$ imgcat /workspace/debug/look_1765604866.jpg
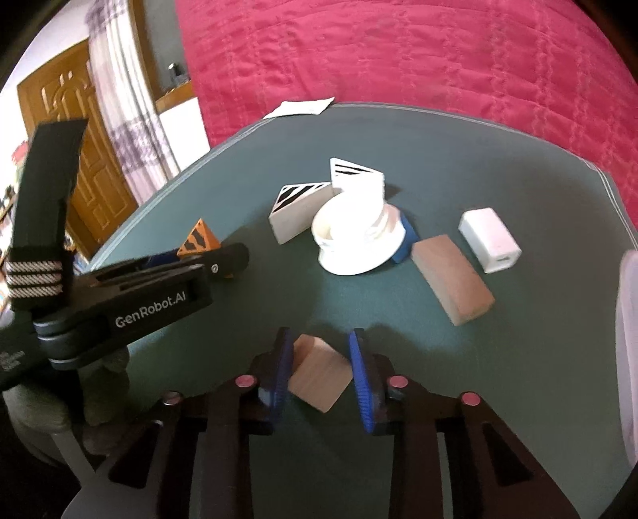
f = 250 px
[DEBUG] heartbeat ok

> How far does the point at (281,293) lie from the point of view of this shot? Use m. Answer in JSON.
{"result_m": 0.165}
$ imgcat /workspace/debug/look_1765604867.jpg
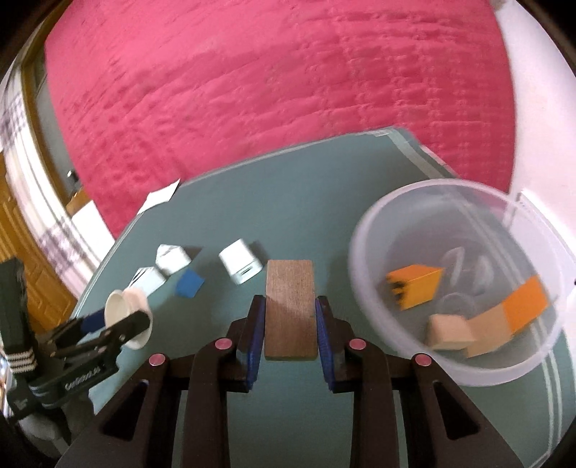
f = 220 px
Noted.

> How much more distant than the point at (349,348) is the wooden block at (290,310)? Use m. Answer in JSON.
{"result_m": 0.040}
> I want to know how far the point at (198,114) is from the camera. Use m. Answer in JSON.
{"result_m": 0.502}
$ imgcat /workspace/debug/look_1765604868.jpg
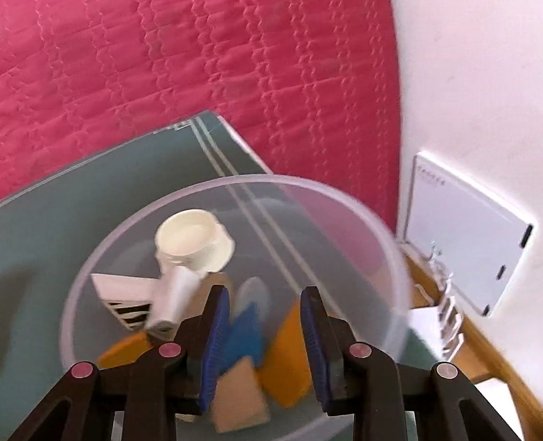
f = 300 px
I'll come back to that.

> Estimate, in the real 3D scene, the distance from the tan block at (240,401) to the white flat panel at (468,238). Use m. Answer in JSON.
{"result_m": 0.755}
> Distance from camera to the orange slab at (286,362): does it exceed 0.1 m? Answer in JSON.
{"result": true}
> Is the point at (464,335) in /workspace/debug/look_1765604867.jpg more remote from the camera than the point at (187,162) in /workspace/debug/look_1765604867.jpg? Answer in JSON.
{"result": false}
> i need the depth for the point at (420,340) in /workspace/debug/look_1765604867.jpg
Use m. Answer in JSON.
{"result_m": 0.133}
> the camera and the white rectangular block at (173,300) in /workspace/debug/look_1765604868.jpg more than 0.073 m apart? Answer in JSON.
{"result": true}
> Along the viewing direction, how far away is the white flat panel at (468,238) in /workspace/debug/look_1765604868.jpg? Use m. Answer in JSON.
{"result_m": 0.656}
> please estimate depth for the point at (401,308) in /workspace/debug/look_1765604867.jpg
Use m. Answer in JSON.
{"result_m": 0.155}
